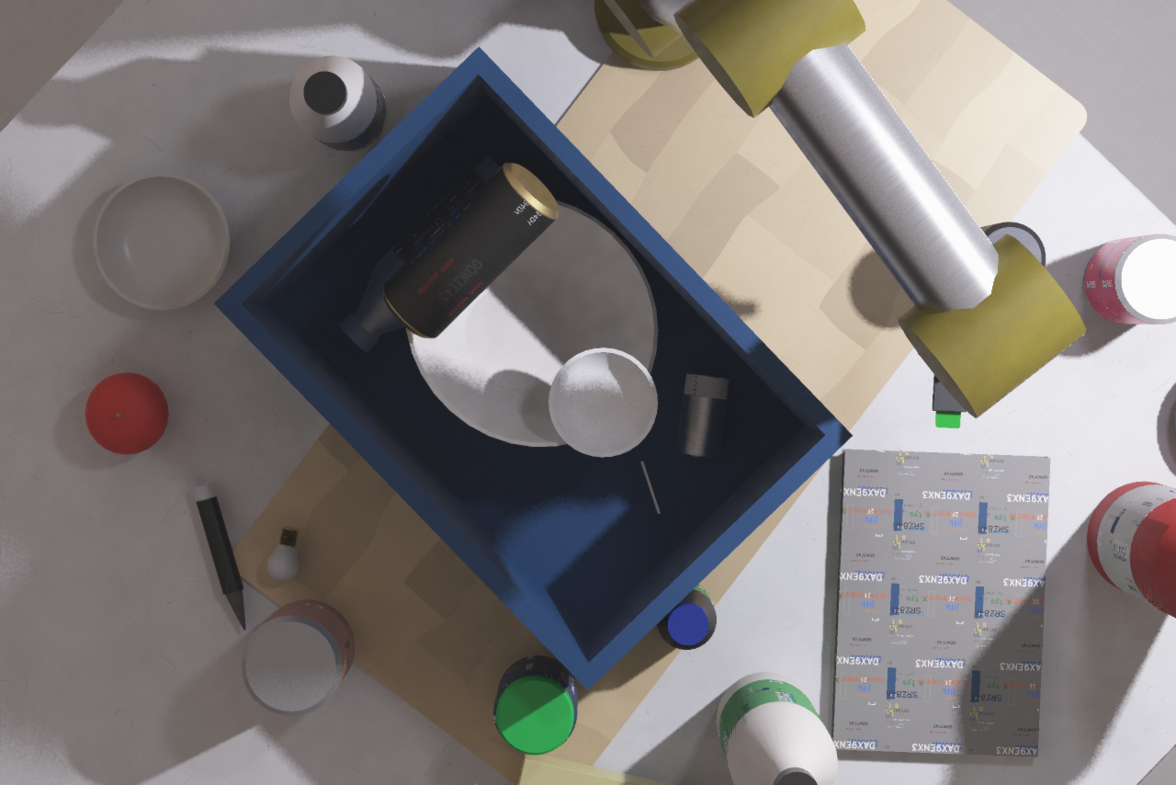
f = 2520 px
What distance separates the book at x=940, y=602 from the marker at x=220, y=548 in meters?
0.55 m

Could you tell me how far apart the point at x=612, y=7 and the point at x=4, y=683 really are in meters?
0.71 m

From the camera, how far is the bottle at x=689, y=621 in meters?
1.85 m

